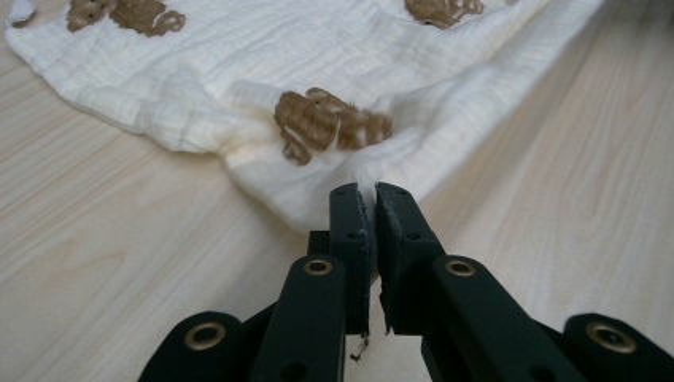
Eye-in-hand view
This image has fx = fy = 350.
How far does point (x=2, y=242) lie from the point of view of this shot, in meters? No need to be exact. I'd estimate 0.15 m.
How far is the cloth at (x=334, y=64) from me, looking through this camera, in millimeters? The camera is 217 mm from the cloth at (x=334, y=64).
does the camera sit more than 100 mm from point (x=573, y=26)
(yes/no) yes
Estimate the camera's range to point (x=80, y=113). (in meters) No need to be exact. Somewhere near 0.18 m.
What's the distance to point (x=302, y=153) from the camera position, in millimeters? Somewhere near 175 mm.
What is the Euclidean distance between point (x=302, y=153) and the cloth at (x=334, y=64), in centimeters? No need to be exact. Straight line: 8 cm.
